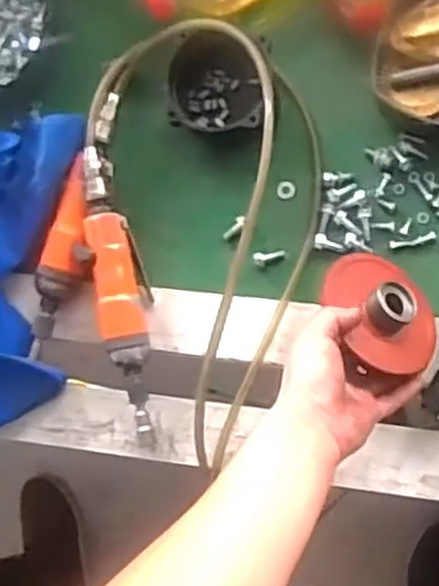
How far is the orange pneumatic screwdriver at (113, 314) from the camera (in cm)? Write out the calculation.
Edge pixels: (98, 147), (142, 444)
Real size parallel to the image plane ≈ 28.4 cm
Size in the image = sqrt((142 - 98)^2 + (444 - 147)^2) = 300 px
Focal length ≈ 770 px
Depth = focal length * real size / size in the image = 770 * 28.4 / 300 = 72.9 cm
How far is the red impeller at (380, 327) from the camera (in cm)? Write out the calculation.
Edge pixels: (340, 257), (392, 393)
Real size parallel to the image plane ≈ 12.8 cm
Size in the image = sqrt((392 - 340)^2 + (393 - 257)^2) = 146 px
Depth = focal length * real size / size in the image = 770 * 12.8 / 146 = 67.5 cm
